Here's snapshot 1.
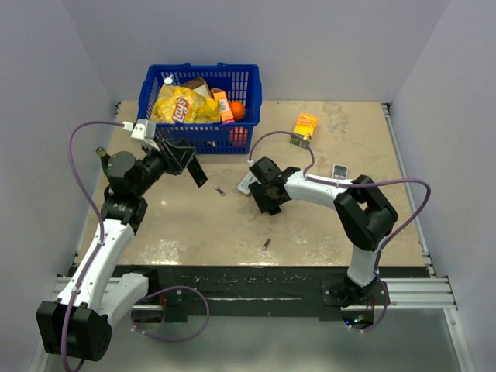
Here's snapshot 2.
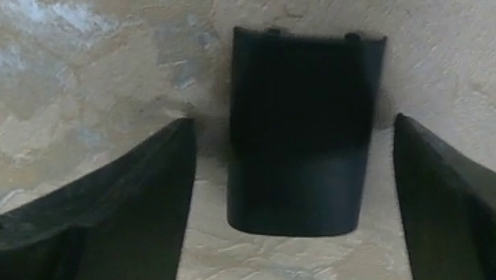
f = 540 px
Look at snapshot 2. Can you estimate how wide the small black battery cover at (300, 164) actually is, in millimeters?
Approximately 39 mm.
